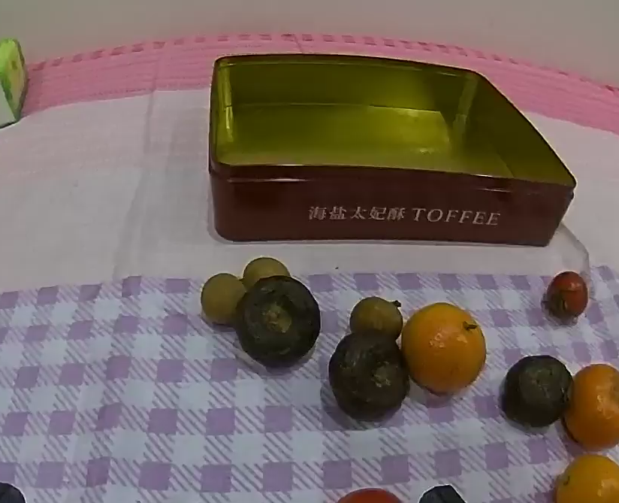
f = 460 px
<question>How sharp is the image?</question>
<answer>Slightly soft and grainy</answer>
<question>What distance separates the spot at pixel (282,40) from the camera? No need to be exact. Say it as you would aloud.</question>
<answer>five hundred twenty-seven millimetres</answer>
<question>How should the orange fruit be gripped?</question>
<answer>Close gently around its sides and avoid squeezing hard, so the fruit isn't bruised.</answer>
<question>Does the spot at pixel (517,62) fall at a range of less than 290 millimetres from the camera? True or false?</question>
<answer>false</answer>
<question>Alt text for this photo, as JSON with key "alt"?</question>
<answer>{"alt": "An open, empty toffee tin on a table with orange, brown and dark round items on a purple and white checked cloth"}</answer>
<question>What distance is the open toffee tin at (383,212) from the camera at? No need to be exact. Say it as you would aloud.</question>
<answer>two hundred sixty-five millimetres</answer>
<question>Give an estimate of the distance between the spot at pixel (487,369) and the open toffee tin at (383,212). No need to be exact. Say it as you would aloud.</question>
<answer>one hundred four millimetres</answer>
